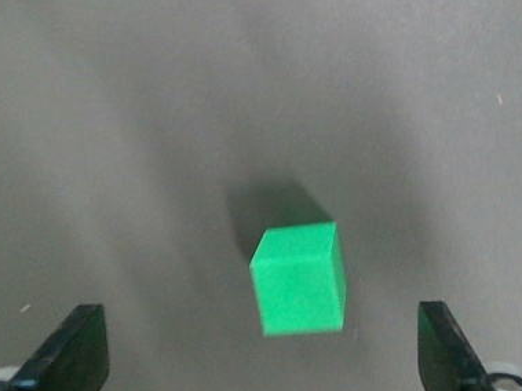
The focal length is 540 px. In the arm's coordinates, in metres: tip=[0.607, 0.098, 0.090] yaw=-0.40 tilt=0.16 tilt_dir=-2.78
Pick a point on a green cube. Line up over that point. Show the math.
Green cube: pixel (298, 274)
Going straight down, the gripper lands at: (289, 258)
Error right in the picture ≈ 0.004 m
Error up in the picture ≈ -0.006 m
Picture right, in the arm's axes = (cos(yaw), sin(yaw)) = (cos(-0.40), sin(-0.40)) = (0.921, -0.389)
Picture up, in the arm's axes = (-sin(yaw), cos(yaw)) = (0.389, 0.921)
Move = error right · picture right + error up · picture up = 0.004 · (0.921, -0.389) + (-0.006) · (0.389, 0.921) = (0.001, -0.007) m
Goal = tip + move = (0.607, 0.098) + (0.001, -0.007) = (0.608, 0.091) m
Length of the move = √(0.001² + (-0.007)²) = 0.007 m
Lined up already (within 0.02 m)? 0.007 < 0.02, so yes
